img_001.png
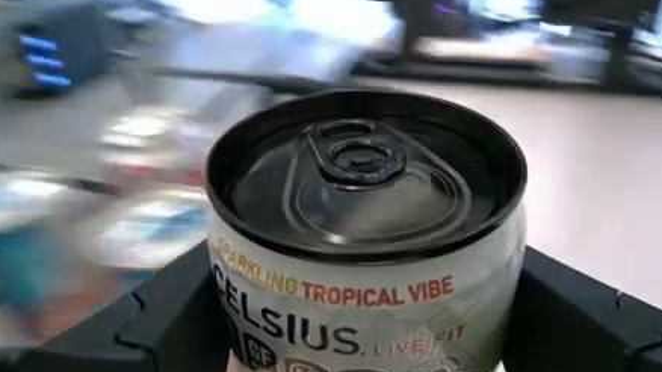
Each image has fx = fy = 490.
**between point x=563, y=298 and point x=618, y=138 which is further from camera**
point x=618, y=138

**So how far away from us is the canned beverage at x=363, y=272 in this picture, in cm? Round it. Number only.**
7

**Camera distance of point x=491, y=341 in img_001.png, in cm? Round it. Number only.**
8

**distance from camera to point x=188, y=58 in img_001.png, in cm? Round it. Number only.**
333

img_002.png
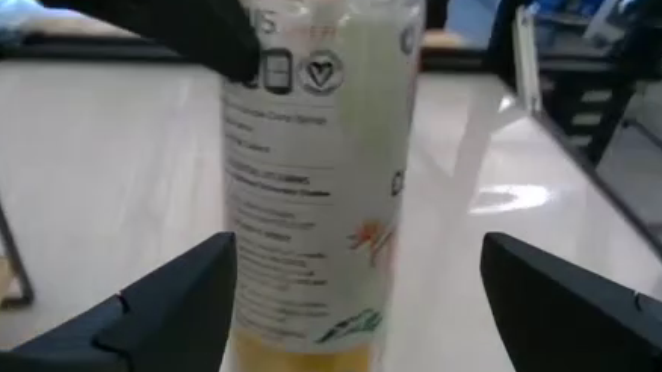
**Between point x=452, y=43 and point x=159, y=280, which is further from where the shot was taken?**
point x=452, y=43

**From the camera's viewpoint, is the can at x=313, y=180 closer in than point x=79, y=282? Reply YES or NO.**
YES

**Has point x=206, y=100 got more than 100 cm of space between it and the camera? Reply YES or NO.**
NO

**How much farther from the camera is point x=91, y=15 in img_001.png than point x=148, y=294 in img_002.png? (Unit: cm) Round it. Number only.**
298

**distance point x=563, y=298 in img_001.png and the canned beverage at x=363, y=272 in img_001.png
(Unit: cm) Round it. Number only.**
3

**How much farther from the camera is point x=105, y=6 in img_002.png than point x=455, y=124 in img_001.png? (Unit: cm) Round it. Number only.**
5

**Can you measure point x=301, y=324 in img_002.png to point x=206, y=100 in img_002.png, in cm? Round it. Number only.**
52

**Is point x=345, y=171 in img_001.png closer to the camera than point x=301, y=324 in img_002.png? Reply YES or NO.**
YES

